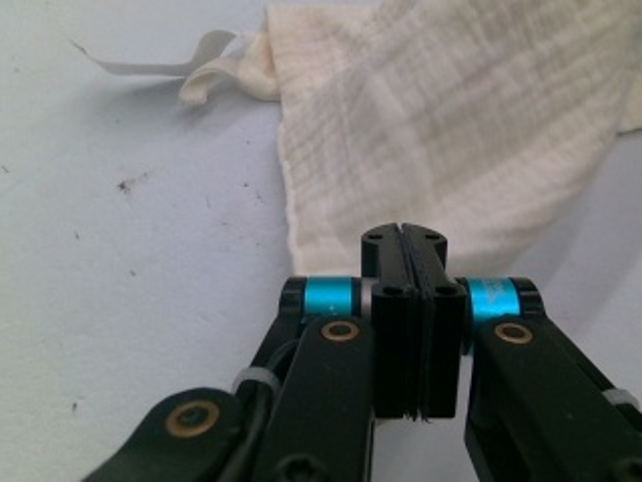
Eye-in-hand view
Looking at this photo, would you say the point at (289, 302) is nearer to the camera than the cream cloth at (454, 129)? yes
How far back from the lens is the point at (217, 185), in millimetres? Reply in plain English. The estimated depth of the point at (217, 185) from the camera is 184 millimetres.
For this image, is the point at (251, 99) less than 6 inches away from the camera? no
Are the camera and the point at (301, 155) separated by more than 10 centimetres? yes
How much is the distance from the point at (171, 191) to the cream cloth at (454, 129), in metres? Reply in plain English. The direct distance between the point at (171, 191) and the cream cloth at (454, 129) works out to 0.116 metres.
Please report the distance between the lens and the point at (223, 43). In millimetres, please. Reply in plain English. The point at (223, 43) is at a depth of 233 millimetres.
